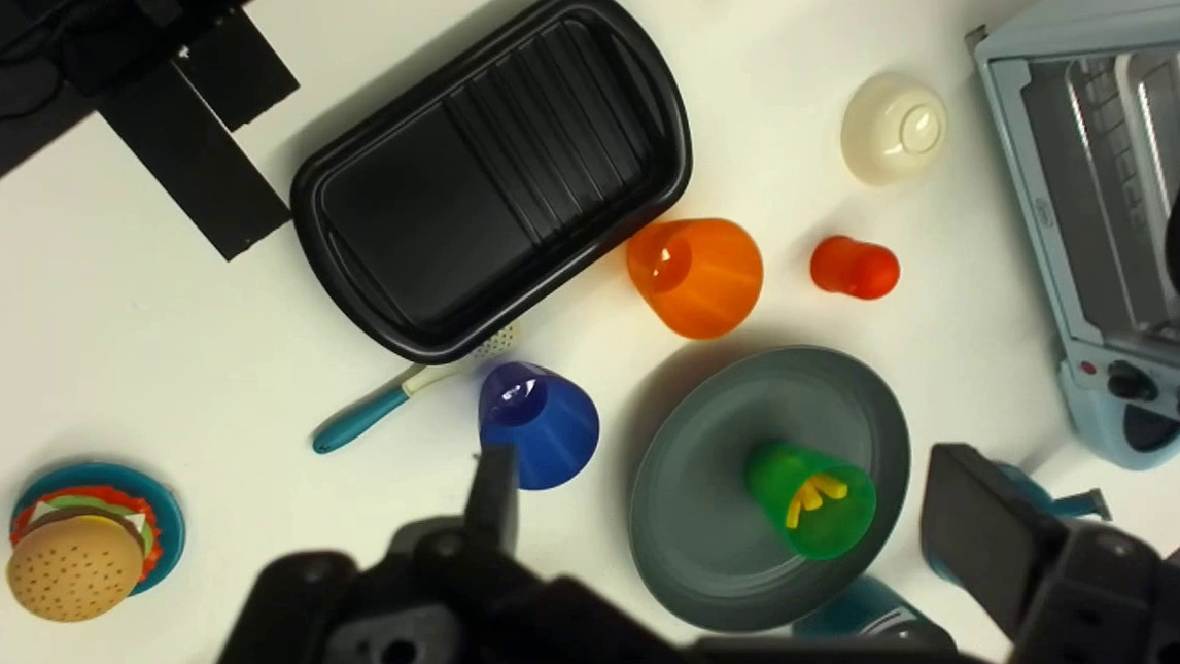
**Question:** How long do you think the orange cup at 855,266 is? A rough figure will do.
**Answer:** About 0.07 meters, I think.

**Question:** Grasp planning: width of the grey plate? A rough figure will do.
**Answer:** roughly 0.26 meters

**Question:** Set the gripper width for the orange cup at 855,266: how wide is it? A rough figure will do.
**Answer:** 0.04 meters, roughly.

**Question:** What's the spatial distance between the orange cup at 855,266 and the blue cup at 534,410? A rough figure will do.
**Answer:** The distance is about 0.26 meters.

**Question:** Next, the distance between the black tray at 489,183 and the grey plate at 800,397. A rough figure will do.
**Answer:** Roughly 0.31 meters.

